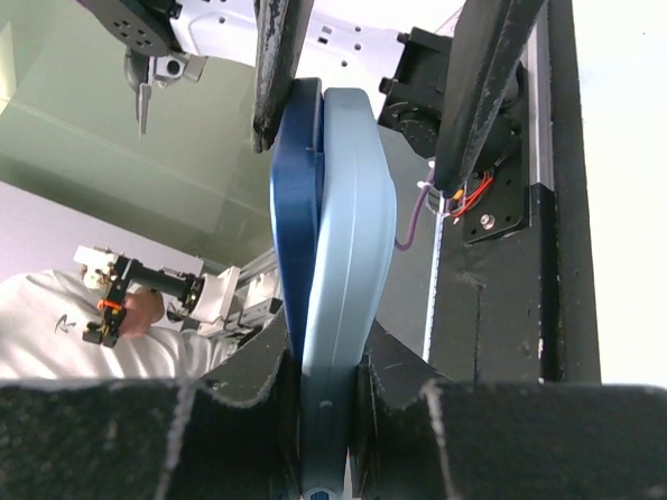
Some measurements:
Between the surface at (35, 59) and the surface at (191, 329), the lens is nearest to the surface at (191, 329).
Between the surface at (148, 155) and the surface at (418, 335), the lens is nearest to the surface at (418, 335).
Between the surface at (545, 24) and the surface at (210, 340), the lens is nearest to the surface at (545, 24).
